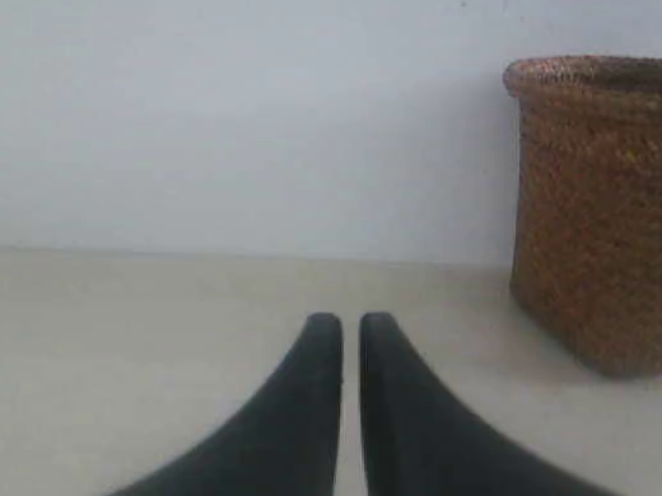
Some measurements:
how about the spot at pixel (326, 253), is it farther than 1 m from the camera
(Y/N)
Answer:
N
Give an estimate of the distance between the spot at pixel (358, 112) and the basket at (646, 207).
Answer:
0.31 m
How far would I have to move to get from the spot at pixel (326, 253) to the spot at pixel (182, 265) in a straight line?
Answer:
0.16 m
Is the distance from the camera to the basket at (646, 207) smaller than the distance from the camera to the spot at pixel (460, 243)? (Y/N)
Answer:
Y
Could you estimate how far the spot at pixel (358, 112) is from the camera?
Answer:
0.66 m
Of the spot at pixel (517, 338) and the spot at pixel (182, 265), which lies nearer to the camera?
Answer:
the spot at pixel (517, 338)
how far is it the spot at pixel (396, 28) to the spot at pixel (517, 338)
Answer:
0.33 m
Find the distance between the spot at pixel (396, 28) and the camera.
Answer:
0.63 m
